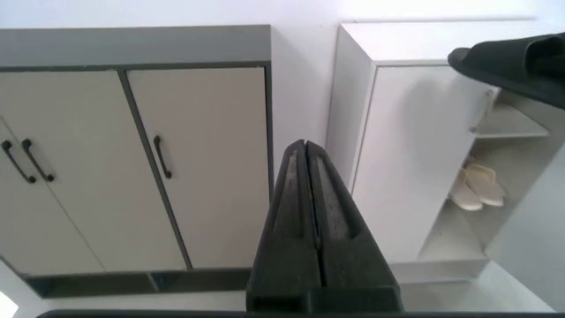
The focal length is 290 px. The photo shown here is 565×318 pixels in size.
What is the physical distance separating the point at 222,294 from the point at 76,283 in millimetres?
457

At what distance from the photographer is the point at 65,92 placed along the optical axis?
515 mm

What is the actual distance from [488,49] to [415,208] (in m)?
0.484

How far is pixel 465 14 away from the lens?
0.717 metres

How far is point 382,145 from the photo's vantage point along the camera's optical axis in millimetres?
605

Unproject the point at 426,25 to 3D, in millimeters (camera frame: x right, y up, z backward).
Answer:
(348, 328, -692)

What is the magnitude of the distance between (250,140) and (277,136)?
328mm

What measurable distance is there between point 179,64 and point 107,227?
0.492 meters

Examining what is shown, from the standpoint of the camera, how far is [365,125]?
575mm

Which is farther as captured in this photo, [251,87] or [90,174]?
[90,174]

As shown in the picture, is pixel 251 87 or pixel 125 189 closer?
pixel 251 87

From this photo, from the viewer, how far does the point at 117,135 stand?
56.8 cm

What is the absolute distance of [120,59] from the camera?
50.6 cm

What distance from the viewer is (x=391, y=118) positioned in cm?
56.7

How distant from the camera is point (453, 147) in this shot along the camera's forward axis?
0.620m

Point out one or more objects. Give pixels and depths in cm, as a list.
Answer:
- shelf (512,124): 72.5 cm
- black slippers (522,61): 29.6 cm

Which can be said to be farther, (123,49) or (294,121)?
(294,121)

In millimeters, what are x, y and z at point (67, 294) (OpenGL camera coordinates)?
(-684, -422, -938)
